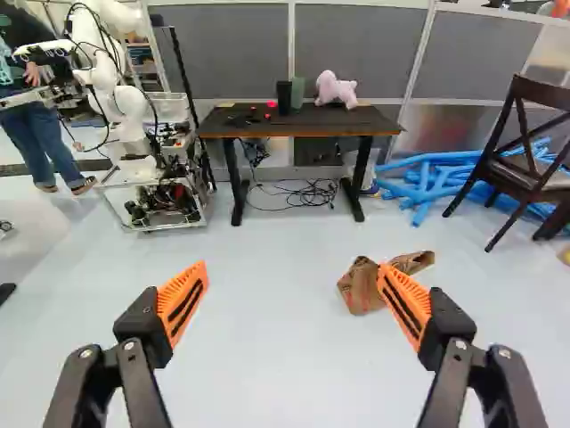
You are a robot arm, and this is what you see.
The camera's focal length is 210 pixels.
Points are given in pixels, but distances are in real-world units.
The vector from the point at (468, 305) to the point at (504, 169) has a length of 2.6 feet.
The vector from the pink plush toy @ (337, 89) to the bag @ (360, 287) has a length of 3.9 feet.
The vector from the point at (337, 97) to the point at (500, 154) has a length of 3.3 feet.
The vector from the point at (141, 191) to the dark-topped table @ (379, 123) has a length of 4.7 feet.
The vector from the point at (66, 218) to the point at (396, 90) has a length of 8.5 feet.
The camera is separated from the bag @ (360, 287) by 3.0 feet.
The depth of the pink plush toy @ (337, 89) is 4.4 feet.
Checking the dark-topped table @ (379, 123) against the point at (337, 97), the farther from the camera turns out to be the point at (337, 97).
